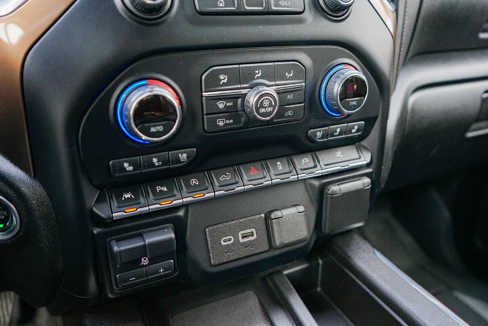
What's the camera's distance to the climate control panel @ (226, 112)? Around 0.445 m.
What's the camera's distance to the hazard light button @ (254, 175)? Around 0.489 m.
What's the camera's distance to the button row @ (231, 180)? Around 0.477 m.
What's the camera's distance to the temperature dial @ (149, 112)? Around 0.406 m.
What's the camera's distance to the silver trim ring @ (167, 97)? Around 0.406 m.
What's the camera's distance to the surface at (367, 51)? Around 0.508 m.
